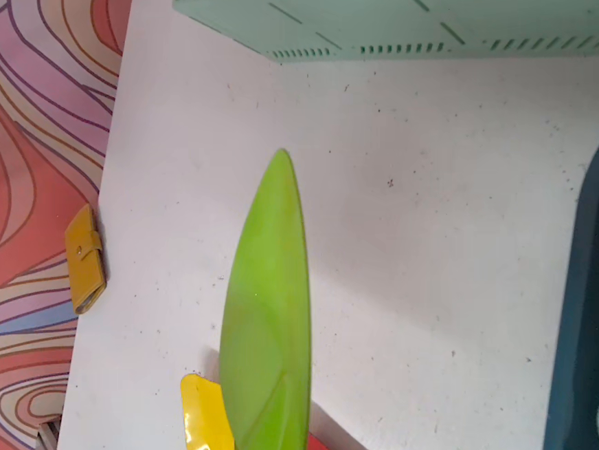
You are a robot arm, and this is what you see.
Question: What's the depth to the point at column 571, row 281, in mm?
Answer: 143 millimeters

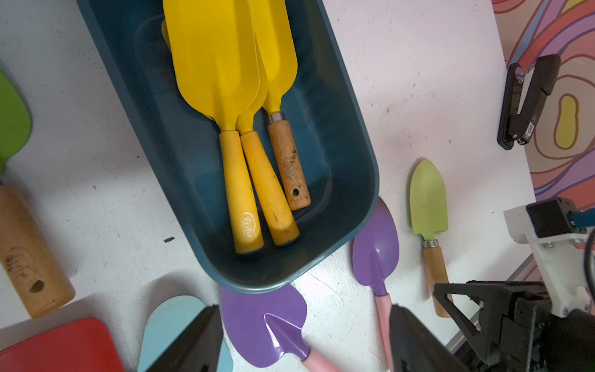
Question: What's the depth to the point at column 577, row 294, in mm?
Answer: 200 millimeters

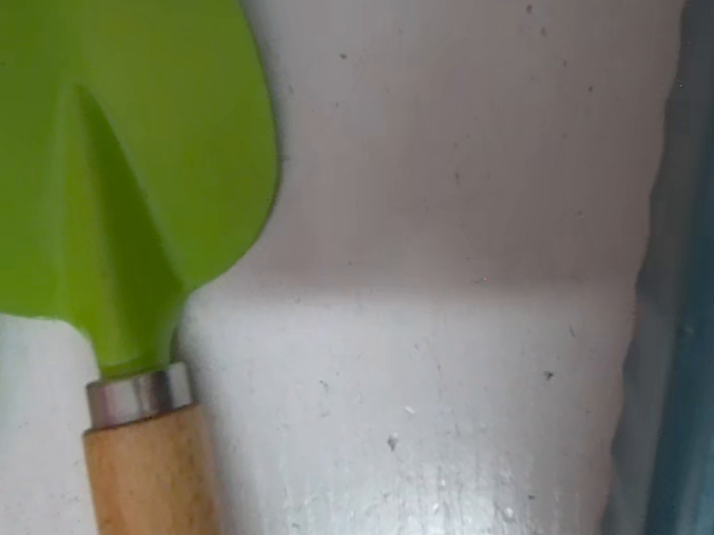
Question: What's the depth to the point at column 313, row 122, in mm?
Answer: 141 millimeters

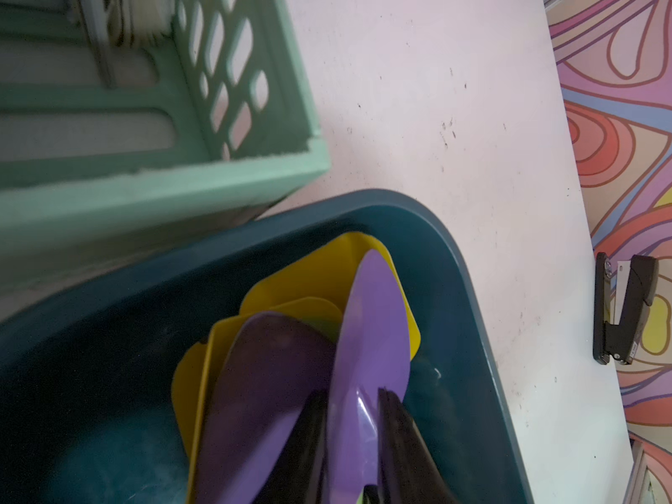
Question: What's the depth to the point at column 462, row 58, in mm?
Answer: 258 millimeters

